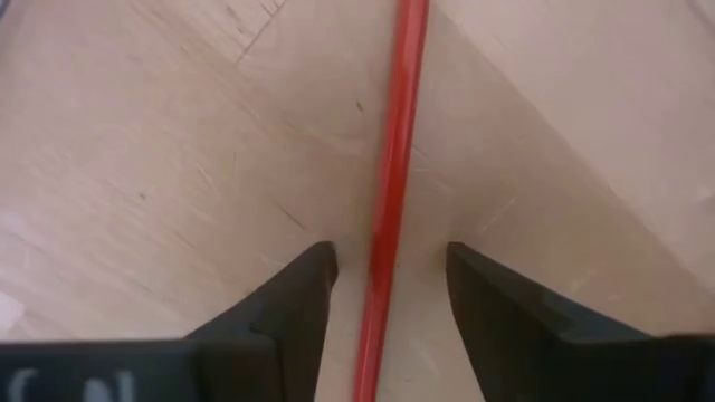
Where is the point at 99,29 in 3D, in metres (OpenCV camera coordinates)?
(-0.060, -0.040, 0.083)

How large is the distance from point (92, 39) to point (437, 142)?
87mm

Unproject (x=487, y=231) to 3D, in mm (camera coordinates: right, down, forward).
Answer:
(37, 9, 102)

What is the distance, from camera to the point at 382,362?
110 millimetres

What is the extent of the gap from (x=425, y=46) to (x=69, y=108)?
8.8cm

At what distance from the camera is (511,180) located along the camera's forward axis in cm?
9.9

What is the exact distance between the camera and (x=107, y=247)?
9.5 centimetres

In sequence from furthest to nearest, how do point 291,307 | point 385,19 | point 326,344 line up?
point 326,344, point 385,19, point 291,307

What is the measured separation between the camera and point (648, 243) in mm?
107

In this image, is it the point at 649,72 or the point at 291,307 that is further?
the point at 649,72

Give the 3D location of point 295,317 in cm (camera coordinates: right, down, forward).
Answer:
(-1.1, 2.1, 6.4)

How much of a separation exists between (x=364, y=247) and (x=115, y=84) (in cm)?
7.4

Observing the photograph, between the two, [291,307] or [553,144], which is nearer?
[291,307]

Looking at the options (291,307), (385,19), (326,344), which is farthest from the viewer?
(326,344)

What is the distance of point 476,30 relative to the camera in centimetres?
8.9

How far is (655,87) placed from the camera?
0.314 ft

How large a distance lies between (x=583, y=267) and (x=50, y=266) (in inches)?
5.89

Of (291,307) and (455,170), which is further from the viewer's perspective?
(455,170)

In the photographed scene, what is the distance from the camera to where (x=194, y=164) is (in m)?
0.092

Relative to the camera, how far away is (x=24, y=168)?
89 mm

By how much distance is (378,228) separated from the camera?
0.323 feet

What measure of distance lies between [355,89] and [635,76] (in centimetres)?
7.4

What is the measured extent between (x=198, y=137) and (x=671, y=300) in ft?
0.486
